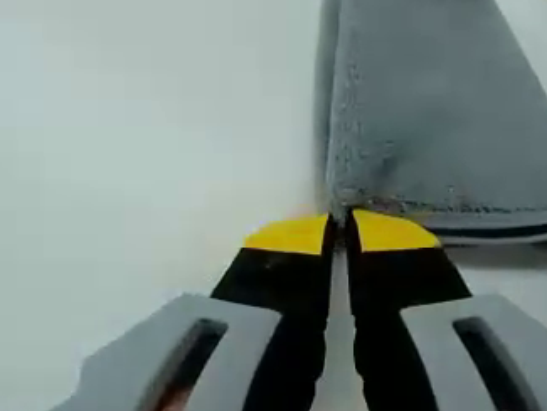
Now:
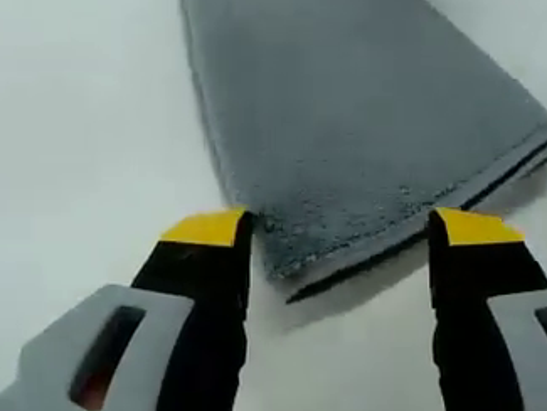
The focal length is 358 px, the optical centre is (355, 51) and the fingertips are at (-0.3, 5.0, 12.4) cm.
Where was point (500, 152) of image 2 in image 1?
[544, 206]
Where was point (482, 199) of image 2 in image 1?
[505, 237]
